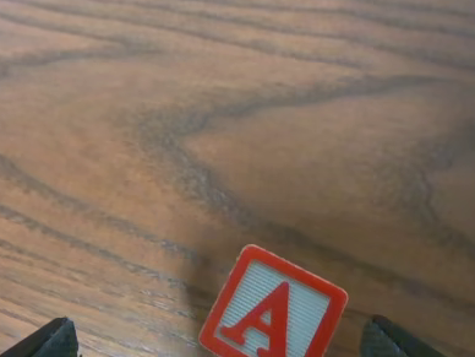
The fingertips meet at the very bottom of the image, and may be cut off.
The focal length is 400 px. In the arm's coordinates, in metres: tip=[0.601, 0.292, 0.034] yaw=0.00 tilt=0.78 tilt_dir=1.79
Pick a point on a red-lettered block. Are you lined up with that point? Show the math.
Red-lettered block: at (274, 315)
Going straight down, the gripper lands at: (215, 349)
Offset right in the picture ≈ 0.015 m
Offset up in the picture ≈ 0.008 m
Picture right, in the arm's axes = (cos(yaw), sin(yaw)) = (cos(0.00), sin(0.00)) = (1.000, 0.000)
Picture up, in the arm's axes = (-sin(yaw), cos(yaw)) = (0.000, 1.000)
Move = offset right × picture right + offset up × picture up = 0.015 × (1.000, 0.000) + 0.008 × (0.000, 1.000) = (0.015, 0.008) m
Goal = tip + move = (0.601, 0.292) + (0.015, 0.008) = (0.616, 0.300) m
Distance to move = √(0.015² + 0.008²) = 0.017 m
Lined up (within 0.02 m)? 0.017 < 0.02, so yes
